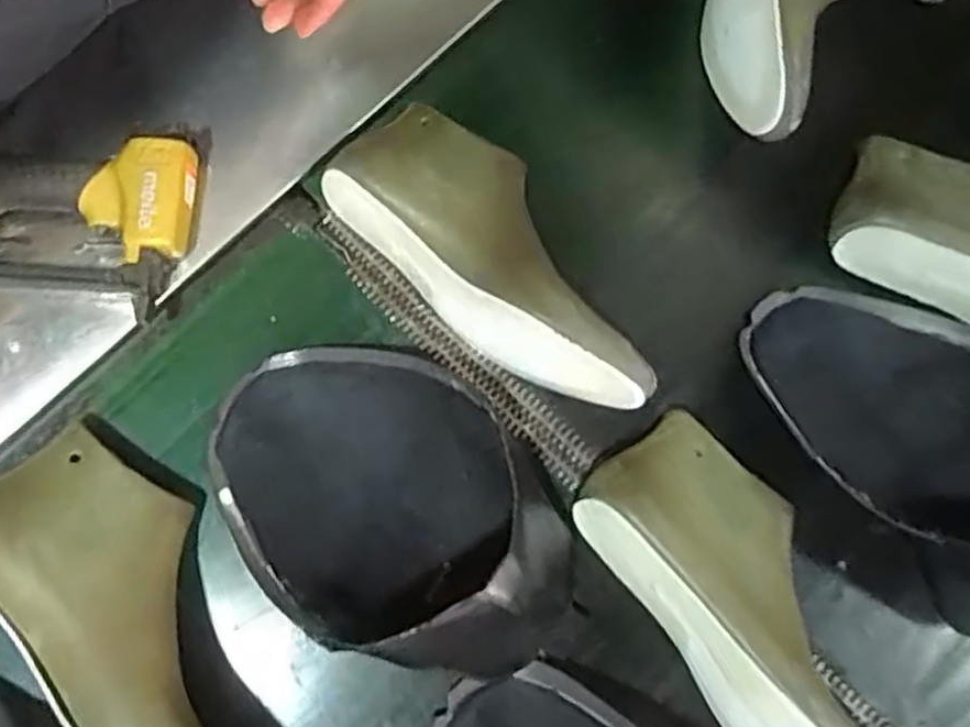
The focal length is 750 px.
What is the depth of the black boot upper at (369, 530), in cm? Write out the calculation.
Opposite edges: (220, 514), (562, 514)
True span: about 22.6 cm
Span in pixels = 562 - 220 = 342 px
Distance = focal length * true span / span in pixels = 750 * 22.6 / 342 = 49.6 cm
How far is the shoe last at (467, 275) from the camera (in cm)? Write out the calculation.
Opposite edges: (367, 131), (644, 404)
True span: about 28.9 cm
Span in pixels = sqrt((644 - 367)^2 + (404 - 131)^2) = 389 px
Distance = focal length * true span / span in pixels = 750 * 28.9 / 389 = 55.7 cm
